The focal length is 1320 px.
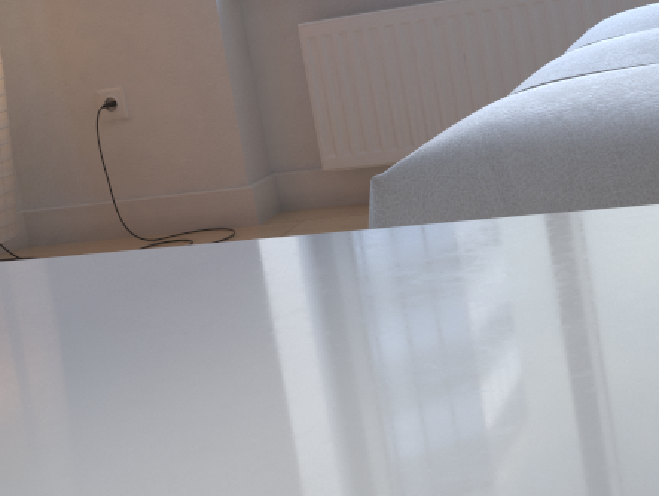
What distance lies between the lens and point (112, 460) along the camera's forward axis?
16.6 inches

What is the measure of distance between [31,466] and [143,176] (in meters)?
2.88

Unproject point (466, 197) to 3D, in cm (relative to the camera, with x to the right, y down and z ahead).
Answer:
(11, -4, 109)

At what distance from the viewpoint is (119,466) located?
0.42 m

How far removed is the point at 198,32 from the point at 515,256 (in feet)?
8.55

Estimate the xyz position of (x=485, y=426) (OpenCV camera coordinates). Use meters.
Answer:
(0.05, 0.05, 0.40)

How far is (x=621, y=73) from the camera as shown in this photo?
126 cm

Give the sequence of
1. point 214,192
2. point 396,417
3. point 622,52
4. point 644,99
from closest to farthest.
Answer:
point 396,417 → point 644,99 → point 622,52 → point 214,192

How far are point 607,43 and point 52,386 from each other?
1.21 meters

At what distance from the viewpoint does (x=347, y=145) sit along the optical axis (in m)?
3.12

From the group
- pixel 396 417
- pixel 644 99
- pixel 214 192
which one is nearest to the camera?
pixel 396 417

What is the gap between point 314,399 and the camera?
45 cm

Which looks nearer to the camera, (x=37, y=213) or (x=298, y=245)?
(x=298, y=245)

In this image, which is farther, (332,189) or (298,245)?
(332,189)

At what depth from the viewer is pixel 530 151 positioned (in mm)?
1089

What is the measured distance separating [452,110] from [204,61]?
61cm

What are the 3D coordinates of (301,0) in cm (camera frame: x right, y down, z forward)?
(-7, -60, 317)

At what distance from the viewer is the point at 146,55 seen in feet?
10.4

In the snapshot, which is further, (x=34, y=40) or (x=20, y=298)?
(x=34, y=40)

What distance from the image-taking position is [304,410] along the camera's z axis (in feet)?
1.45

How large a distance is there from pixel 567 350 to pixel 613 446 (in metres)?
0.09

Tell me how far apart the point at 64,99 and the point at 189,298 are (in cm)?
276

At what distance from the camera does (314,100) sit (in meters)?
3.11
